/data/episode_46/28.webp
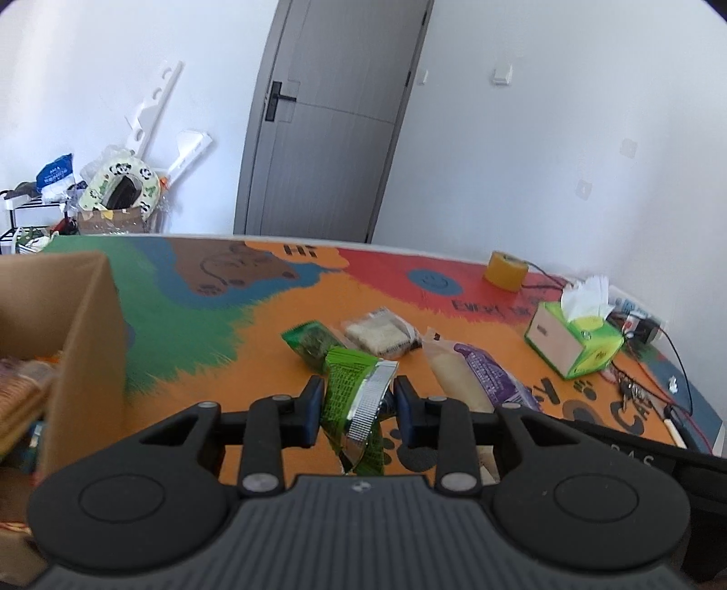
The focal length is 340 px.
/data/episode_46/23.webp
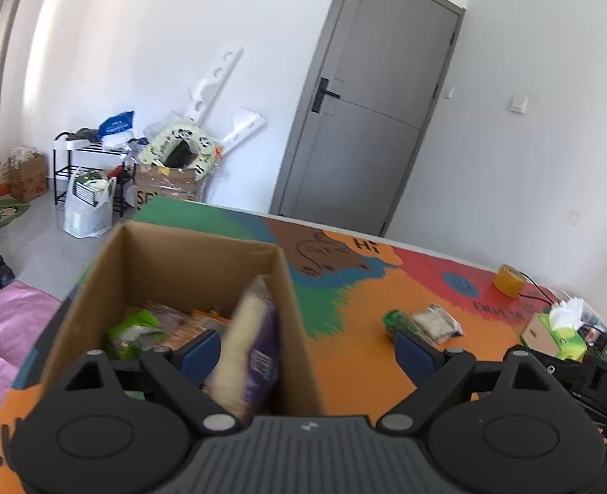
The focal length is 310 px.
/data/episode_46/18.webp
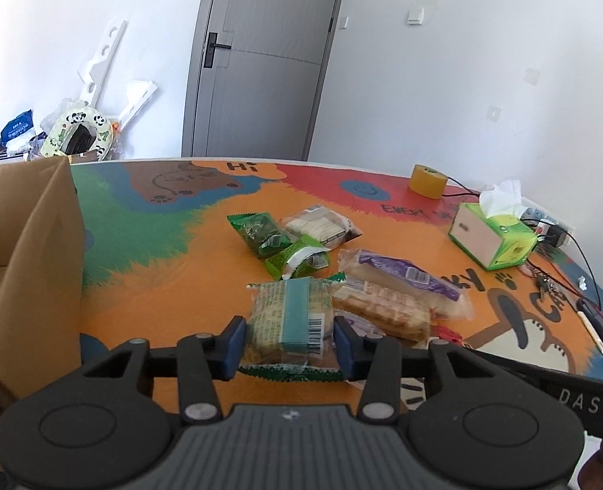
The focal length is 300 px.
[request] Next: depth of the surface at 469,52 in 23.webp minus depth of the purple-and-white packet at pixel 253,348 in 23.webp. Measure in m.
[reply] Roughly 1.2 m
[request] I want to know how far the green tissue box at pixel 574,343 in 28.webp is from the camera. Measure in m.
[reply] Roughly 0.3 m
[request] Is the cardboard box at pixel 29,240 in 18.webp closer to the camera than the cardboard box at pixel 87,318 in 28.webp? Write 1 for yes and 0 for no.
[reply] 1
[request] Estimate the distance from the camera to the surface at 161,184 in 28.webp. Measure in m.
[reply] Roughly 1.3 m
